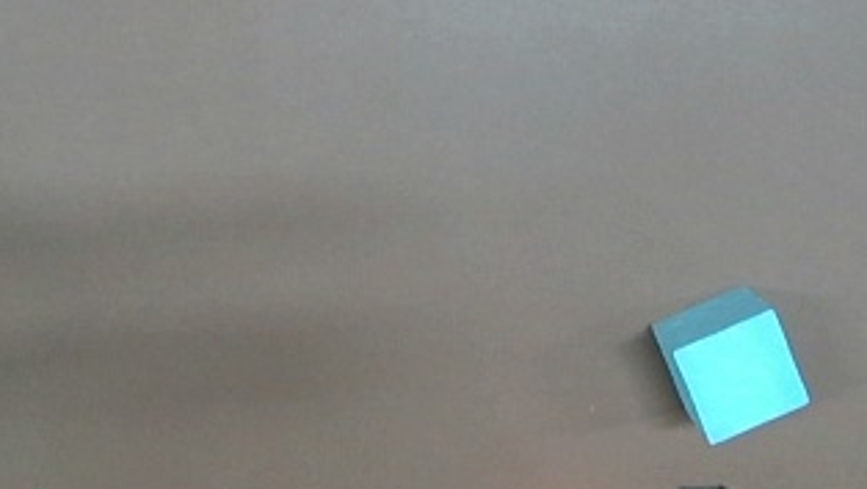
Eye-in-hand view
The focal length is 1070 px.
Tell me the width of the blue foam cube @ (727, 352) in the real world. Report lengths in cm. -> Probably around 6.6 cm.
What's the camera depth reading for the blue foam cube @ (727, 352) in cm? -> I'd estimate 59.3 cm.
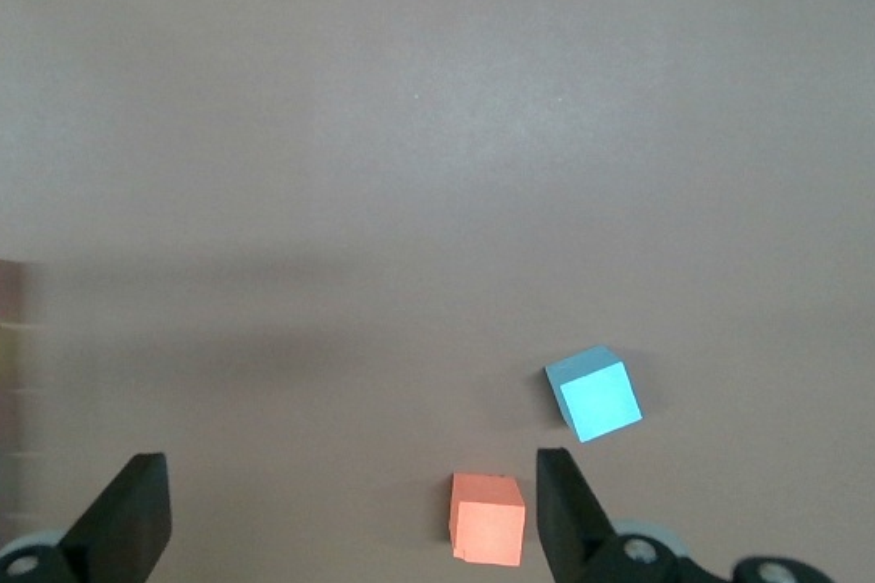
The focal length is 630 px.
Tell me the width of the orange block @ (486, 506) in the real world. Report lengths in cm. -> Probably around 6.7 cm.
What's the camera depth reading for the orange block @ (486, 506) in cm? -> I'd estimate 57.8 cm.
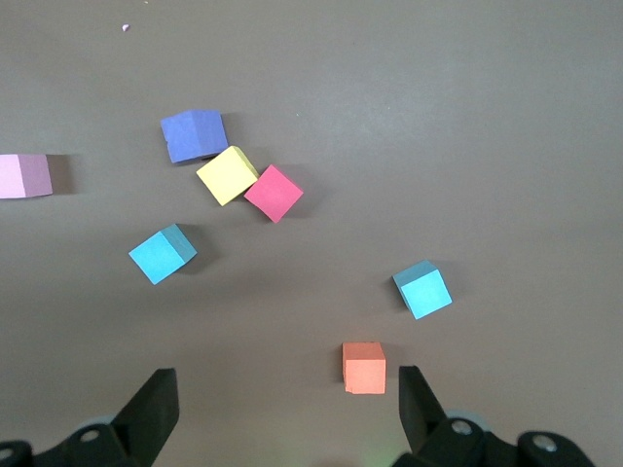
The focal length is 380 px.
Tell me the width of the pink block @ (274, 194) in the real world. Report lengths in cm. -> Probably around 5.8 cm.
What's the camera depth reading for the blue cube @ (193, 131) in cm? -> I'd estimate 49.6 cm.
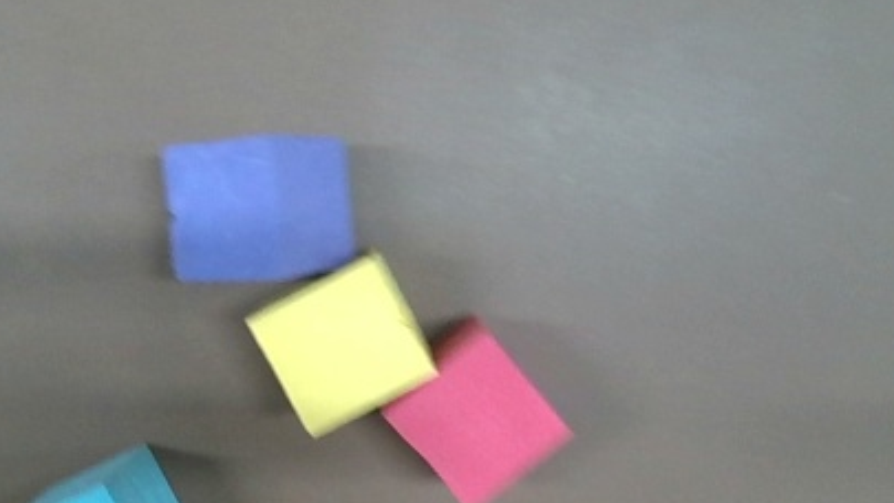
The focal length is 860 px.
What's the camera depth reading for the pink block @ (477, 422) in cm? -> I'd estimate 38.3 cm.
